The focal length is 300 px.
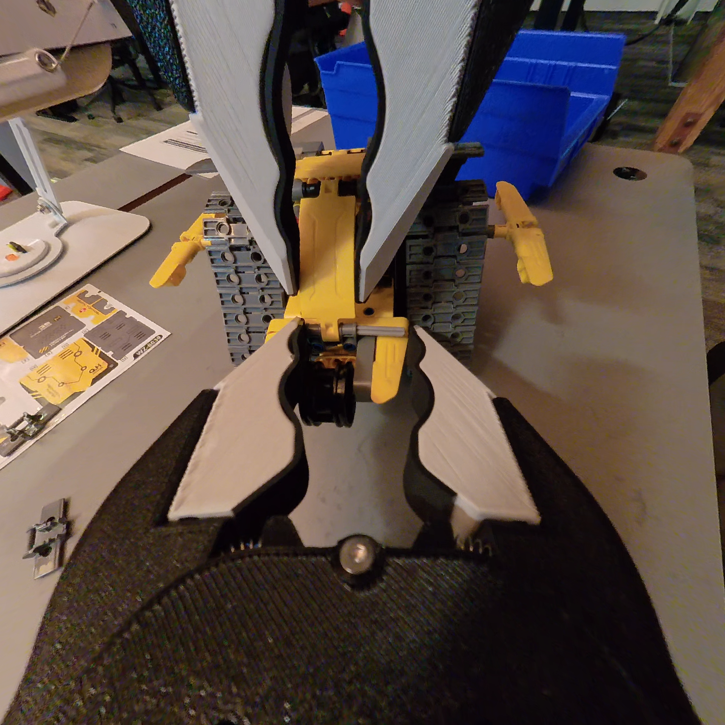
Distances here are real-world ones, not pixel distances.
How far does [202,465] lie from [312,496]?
116mm

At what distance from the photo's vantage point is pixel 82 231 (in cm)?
34.5

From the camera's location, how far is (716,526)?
0.15m

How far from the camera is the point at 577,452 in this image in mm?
181

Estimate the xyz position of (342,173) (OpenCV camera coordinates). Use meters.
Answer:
(-0.009, -0.086, 0.139)

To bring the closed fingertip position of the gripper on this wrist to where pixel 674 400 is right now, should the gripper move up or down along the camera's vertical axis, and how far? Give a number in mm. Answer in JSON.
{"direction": "down", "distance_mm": 39}

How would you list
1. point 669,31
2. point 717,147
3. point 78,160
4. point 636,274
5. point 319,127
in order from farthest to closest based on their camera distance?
point 669,31, point 78,160, point 717,147, point 319,127, point 636,274

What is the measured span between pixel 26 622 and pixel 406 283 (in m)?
0.25

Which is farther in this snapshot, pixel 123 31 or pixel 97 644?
pixel 123 31

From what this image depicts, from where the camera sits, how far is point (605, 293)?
0.25 meters

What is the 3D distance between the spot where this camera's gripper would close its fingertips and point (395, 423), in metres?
0.07

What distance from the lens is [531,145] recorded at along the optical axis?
0.29 metres

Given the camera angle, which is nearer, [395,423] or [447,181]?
[447,181]

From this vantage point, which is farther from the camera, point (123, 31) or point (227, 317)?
point (123, 31)

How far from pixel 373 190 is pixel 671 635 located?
0.22 meters

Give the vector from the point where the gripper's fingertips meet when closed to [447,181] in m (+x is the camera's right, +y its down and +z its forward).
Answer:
(0.039, -0.068, -0.014)

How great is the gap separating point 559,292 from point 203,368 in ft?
0.97

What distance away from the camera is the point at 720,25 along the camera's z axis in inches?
90.00

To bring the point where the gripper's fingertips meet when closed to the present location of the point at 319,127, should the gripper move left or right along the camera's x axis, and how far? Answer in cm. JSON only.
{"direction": "left", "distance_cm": 7.1}

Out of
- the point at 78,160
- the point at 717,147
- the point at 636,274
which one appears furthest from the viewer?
the point at 78,160

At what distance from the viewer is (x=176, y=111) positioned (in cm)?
289.0

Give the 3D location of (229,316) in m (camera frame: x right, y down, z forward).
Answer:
(-0.075, -0.026, 0.171)

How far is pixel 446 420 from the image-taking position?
0.08 meters

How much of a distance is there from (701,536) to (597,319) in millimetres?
150

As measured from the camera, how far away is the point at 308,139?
1.578 ft

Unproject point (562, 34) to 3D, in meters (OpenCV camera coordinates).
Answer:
(0.238, -0.391, 0.362)

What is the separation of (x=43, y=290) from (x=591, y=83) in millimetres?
648
